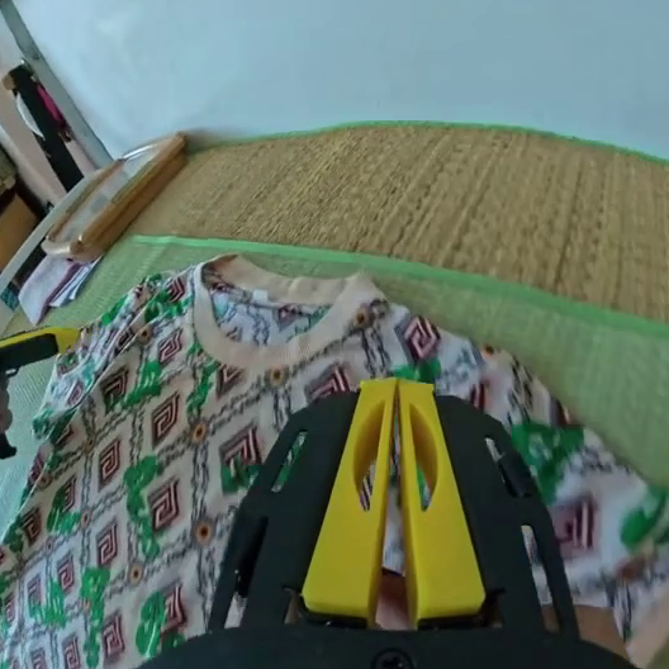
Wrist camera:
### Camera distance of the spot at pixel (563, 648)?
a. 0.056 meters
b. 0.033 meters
b.

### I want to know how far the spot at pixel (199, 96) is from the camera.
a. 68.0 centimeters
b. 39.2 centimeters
a.

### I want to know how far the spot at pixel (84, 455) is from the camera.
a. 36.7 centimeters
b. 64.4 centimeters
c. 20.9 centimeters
a.

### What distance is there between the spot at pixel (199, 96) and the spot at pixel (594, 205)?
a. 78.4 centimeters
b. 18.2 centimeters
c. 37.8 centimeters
a.

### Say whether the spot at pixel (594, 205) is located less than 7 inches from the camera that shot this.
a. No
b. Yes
a.

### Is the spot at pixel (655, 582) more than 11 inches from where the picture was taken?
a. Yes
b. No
b.

